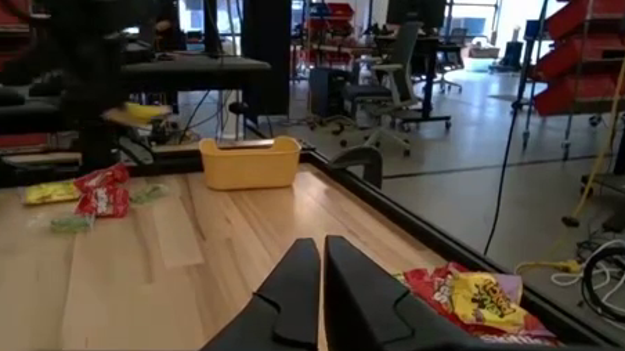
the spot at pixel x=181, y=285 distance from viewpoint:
42 cm.
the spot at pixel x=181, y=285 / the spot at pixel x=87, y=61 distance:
25 cm.
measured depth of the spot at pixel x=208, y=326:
37 cm.
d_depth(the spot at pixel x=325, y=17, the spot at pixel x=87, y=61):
442 cm.
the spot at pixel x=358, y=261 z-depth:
9 cm.
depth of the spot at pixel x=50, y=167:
67 cm.
